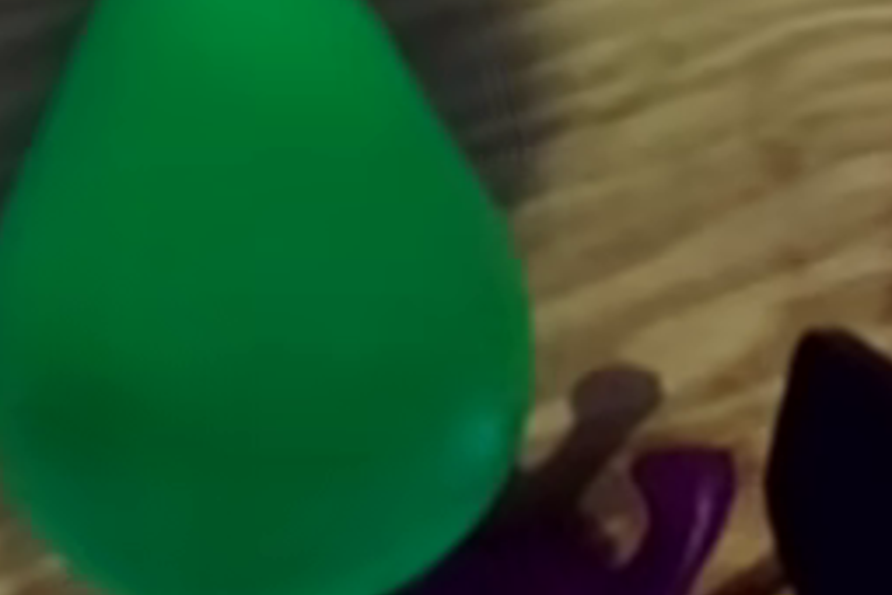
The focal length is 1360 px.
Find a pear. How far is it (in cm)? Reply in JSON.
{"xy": [250, 316], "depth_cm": 14.8}
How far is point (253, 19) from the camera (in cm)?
15.5
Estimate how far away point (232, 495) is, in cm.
15.2
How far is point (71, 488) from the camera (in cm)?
15.5
